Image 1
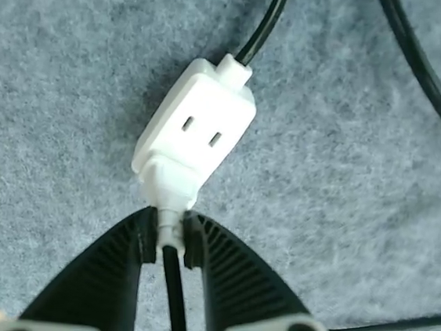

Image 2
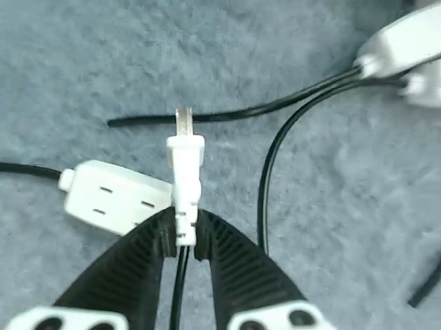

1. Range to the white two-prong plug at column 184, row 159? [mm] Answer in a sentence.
The camera is separated from the white two-prong plug at column 184, row 159 by 127 mm.
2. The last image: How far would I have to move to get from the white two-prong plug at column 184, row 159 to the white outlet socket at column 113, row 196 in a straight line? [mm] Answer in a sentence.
In the real scene, the white two-prong plug at column 184, row 159 and the white outlet socket at column 113, row 196 are separated by 55 mm, point to point.
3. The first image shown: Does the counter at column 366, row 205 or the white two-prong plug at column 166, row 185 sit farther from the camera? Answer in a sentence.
Of the counter at column 366, row 205 and the white two-prong plug at column 166, row 185, the one sitting further away is the counter.
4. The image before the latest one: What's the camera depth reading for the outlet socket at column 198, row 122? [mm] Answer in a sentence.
The depth at the outlet socket at column 198, row 122 is 123 mm.
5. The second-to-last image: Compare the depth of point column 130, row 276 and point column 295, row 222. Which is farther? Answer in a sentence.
Of point column 130, row 276 and point column 295, row 222, the one sitting further away is point column 295, row 222.
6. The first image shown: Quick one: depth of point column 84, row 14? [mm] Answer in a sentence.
The estimated depth of point column 84, row 14 from the camera is 122 mm.
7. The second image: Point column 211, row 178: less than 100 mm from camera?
no
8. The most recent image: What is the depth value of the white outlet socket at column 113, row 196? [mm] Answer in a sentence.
Measured from the camera, the white outlet socket at column 113, row 196 is 160 mm away.
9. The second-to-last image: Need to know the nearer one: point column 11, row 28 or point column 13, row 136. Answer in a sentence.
Measured from the camera, the closer of point column 11, row 28 and point column 13, row 136 is point column 11, row 28.
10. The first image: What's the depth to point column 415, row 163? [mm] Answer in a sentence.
Along the camera's viewing axis, point column 415, row 163 is 153 mm out.
